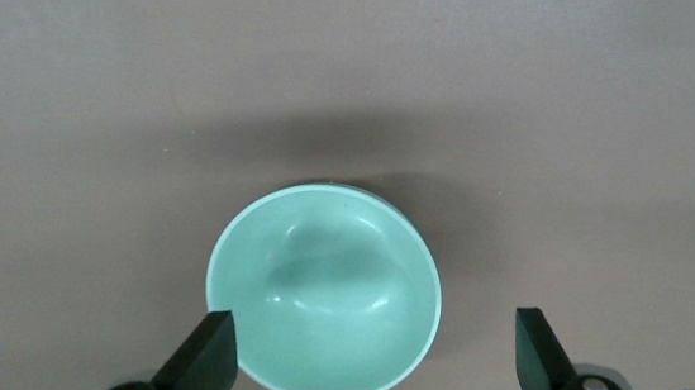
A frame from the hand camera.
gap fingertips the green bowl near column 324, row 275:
6.5 inches
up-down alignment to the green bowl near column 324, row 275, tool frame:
down by 1.8 inches
